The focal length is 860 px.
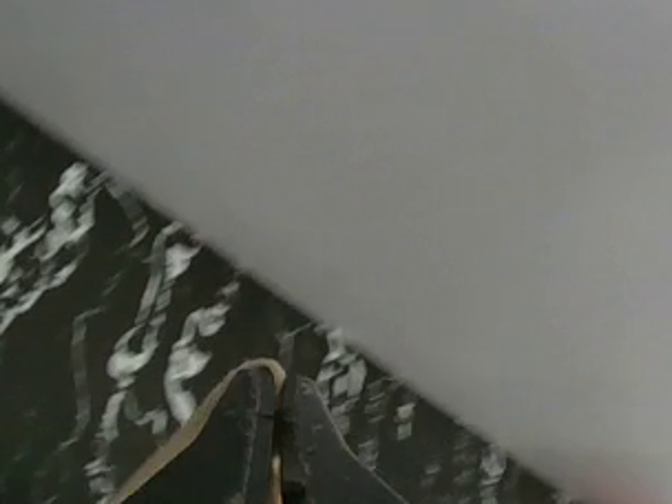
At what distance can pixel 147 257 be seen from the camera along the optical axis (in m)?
0.497

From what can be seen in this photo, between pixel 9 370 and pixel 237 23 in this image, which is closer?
pixel 237 23

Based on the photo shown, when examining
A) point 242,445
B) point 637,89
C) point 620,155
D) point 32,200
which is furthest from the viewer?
point 32,200

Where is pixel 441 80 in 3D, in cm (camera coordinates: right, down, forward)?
(4.5, -7.4, 38.1)

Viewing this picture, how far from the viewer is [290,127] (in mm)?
429

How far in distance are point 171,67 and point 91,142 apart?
0.298 ft

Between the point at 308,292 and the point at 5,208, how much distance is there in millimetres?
217

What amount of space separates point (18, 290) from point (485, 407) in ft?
1.334

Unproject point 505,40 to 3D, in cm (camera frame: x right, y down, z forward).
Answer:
(6.8, -8.5, 35.6)

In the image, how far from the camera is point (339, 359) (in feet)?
2.016

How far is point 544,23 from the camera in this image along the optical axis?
0.344 m

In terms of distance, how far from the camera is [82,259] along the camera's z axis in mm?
461

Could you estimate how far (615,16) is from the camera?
335 millimetres

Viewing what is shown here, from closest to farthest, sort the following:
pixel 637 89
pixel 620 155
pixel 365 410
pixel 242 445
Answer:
pixel 242 445, pixel 637 89, pixel 620 155, pixel 365 410

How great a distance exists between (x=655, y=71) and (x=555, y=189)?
9.1 cm

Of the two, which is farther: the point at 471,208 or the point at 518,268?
the point at 518,268

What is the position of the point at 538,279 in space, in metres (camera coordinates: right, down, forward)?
(0.118, 0.017, 0.513)

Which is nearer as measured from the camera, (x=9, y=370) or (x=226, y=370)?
(x=9, y=370)

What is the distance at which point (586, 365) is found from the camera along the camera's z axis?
602 millimetres

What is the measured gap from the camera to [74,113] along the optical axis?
449 millimetres

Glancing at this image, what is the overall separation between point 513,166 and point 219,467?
34.8cm

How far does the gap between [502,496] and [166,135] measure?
47.1 cm

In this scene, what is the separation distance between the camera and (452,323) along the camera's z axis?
582 millimetres
